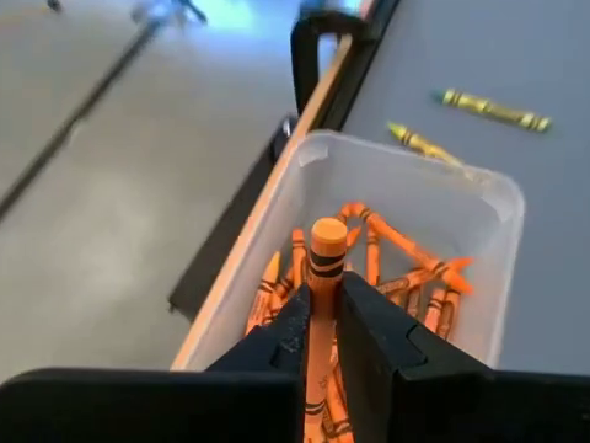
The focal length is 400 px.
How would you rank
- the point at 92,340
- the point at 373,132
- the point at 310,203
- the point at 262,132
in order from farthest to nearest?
the point at 262,132, the point at 92,340, the point at 373,132, the point at 310,203

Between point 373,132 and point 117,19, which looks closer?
point 373,132

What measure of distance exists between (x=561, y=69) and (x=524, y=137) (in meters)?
0.086

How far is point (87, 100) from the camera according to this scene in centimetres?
163.7

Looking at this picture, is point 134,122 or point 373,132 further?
point 134,122

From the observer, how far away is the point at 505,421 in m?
0.038

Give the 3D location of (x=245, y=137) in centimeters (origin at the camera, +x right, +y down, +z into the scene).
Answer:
(-18.6, -31.1, 146.7)

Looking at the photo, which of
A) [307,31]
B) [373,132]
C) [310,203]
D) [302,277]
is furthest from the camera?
[307,31]

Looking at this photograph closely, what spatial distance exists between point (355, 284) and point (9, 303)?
143.2 centimetres

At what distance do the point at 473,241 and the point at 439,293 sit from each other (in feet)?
0.134

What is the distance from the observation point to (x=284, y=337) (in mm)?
69

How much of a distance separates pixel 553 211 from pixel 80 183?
1.483m

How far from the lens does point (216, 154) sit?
143.3 centimetres

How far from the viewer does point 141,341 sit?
109.5 centimetres

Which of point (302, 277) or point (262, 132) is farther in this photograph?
point (262, 132)

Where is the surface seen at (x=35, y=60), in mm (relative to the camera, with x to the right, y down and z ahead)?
(-1238, -764, 1812)

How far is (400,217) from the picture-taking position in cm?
27.5

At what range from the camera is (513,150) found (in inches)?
12.14

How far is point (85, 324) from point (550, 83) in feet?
3.996

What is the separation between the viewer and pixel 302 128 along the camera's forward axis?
316mm

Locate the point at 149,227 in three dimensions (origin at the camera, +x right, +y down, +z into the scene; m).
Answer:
(-0.484, 0.018, 1.292)

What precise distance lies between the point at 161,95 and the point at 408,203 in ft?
5.184

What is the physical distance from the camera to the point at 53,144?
1518 mm
